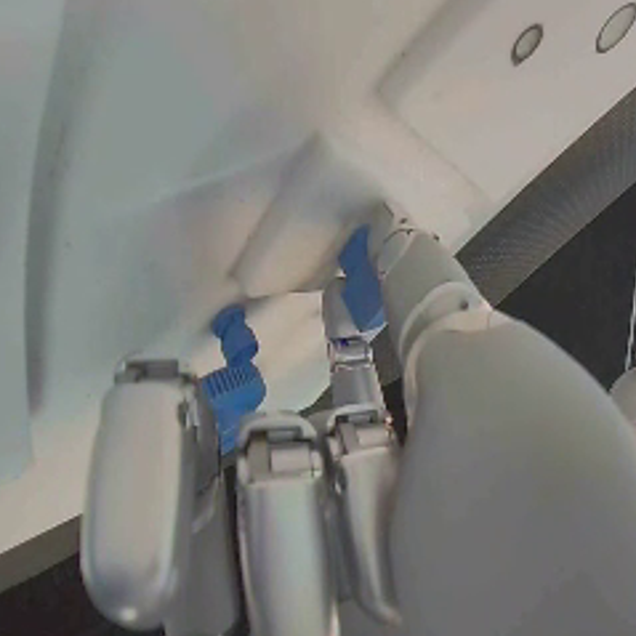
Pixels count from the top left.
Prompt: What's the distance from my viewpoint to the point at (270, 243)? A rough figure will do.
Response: It's about 0.11 m away.

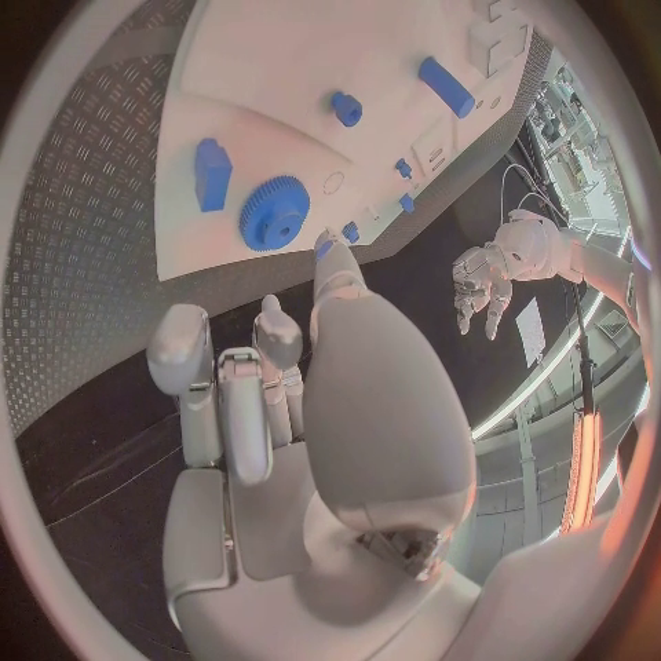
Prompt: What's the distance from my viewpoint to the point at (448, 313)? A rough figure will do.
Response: It's about 0.90 m away.

